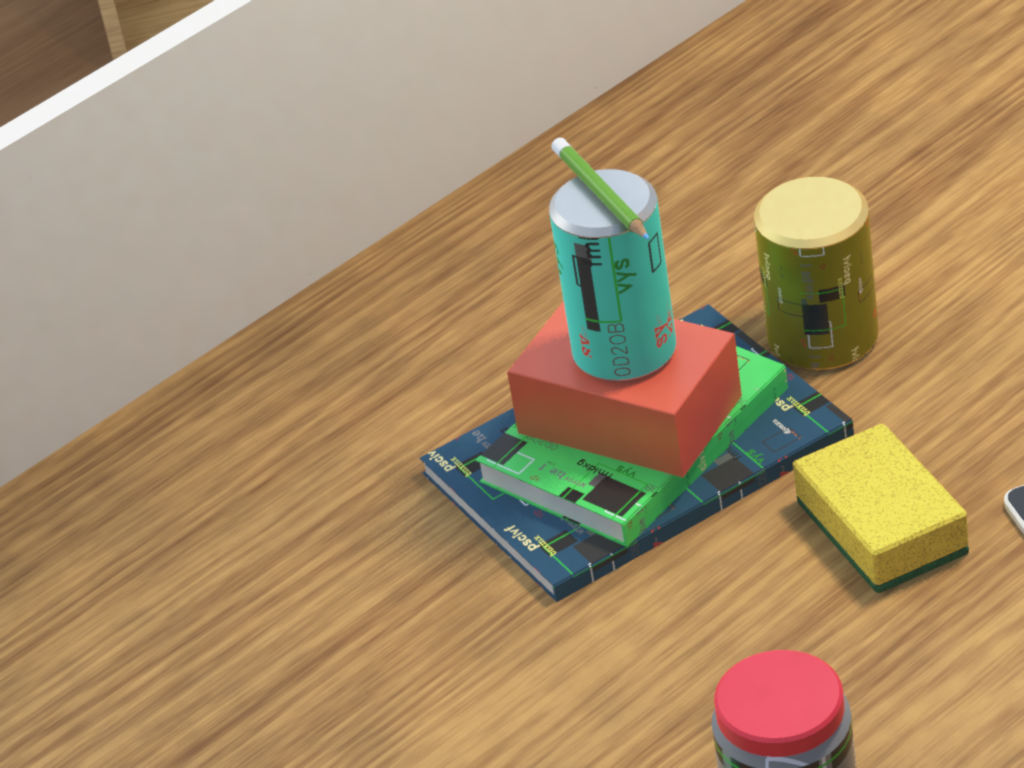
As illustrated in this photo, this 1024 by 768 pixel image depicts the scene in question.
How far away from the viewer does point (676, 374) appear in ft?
6.799

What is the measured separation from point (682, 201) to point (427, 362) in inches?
9.19

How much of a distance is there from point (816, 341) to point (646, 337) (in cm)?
16.5

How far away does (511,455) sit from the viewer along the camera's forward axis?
6.944 feet

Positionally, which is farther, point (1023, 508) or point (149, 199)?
point (149, 199)

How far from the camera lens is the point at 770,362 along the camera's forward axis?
2.152m

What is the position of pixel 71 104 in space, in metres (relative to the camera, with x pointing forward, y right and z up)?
(2.121, -0.281, 0.178)

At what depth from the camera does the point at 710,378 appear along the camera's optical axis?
6.821 ft

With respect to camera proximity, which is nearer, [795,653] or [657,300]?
[795,653]

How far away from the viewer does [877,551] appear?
200.3 cm

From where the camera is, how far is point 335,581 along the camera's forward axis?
2.099 meters

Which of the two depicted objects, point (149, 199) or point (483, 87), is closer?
point (149, 199)

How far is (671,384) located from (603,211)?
127mm

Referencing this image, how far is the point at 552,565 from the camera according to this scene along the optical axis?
6.765 feet

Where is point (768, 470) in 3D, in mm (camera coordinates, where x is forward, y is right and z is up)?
(2107, 163, -55)

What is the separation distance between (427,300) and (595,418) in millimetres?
260

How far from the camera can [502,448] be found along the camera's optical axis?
2.123 metres
